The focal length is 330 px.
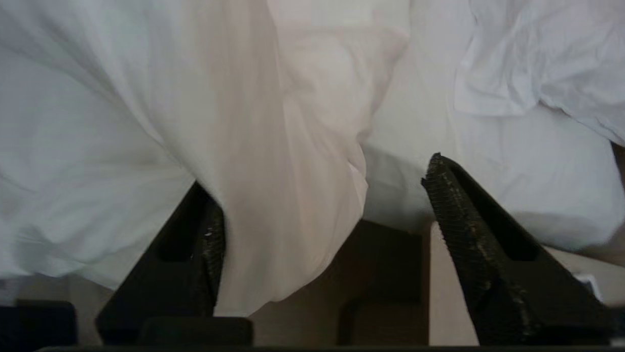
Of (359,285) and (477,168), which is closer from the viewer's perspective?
(477,168)

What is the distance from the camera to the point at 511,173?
1.511ft

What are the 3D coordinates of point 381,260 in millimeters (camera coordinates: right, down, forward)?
(190, 235, 910)

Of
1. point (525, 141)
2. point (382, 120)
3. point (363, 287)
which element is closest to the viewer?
point (382, 120)

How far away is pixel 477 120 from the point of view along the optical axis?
0.443 m

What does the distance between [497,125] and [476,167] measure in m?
0.067

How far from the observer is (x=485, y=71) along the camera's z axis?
0.440m

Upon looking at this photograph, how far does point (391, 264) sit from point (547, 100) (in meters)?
0.586

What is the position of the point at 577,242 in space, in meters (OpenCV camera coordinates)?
(0.454, 0.115, 0.560)

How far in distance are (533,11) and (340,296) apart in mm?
710

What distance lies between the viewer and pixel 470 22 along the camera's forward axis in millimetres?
492

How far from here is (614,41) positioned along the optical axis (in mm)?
417

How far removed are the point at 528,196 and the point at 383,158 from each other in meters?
0.238

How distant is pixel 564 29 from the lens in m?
0.407

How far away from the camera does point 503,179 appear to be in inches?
18.07

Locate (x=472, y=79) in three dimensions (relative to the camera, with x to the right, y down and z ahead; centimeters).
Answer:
(21.7, -13.1, 44.5)

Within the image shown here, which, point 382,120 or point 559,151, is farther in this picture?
point 559,151

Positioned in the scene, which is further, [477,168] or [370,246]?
[370,246]

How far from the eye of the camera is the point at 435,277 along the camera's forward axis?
43.6 centimetres

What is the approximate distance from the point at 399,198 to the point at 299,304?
47.9cm

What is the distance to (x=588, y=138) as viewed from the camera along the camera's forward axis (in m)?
0.520

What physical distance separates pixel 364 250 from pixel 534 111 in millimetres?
549

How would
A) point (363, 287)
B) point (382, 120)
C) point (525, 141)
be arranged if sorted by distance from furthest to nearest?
point (363, 287) → point (525, 141) → point (382, 120)
